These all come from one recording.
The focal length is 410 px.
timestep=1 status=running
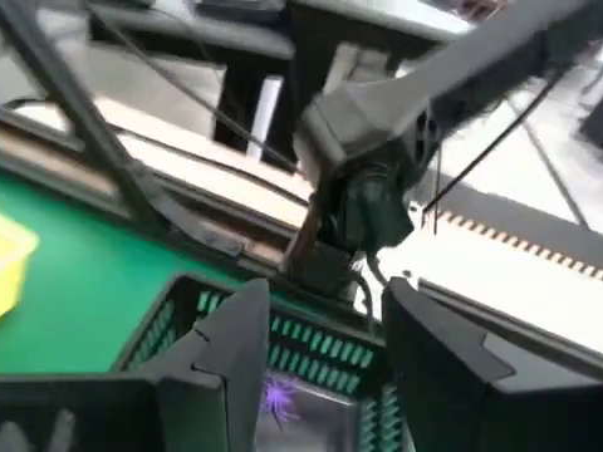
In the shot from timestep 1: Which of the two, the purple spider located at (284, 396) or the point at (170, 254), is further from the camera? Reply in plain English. The point at (170, 254) is more distant.
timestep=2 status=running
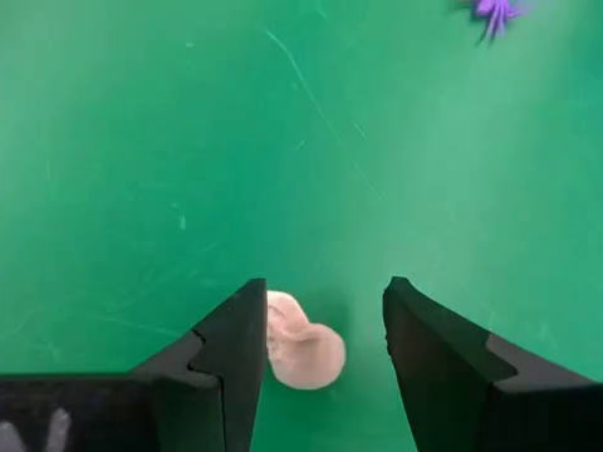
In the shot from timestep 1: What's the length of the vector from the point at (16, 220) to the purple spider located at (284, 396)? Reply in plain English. Around 9.4 inches.
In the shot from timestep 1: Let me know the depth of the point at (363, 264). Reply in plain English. About 12.7 inches from the camera.
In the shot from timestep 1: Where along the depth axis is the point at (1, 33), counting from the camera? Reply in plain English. 10.0 inches from the camera.
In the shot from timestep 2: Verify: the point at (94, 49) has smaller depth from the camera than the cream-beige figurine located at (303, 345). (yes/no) no
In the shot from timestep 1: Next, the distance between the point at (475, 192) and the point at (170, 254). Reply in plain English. Roughly 95.9 inches in a straight line.
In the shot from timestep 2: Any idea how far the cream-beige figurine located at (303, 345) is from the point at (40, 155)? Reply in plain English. I'd say 4.3 inches.
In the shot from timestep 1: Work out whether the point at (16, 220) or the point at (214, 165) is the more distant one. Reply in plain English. The point at (214, 165) is further.
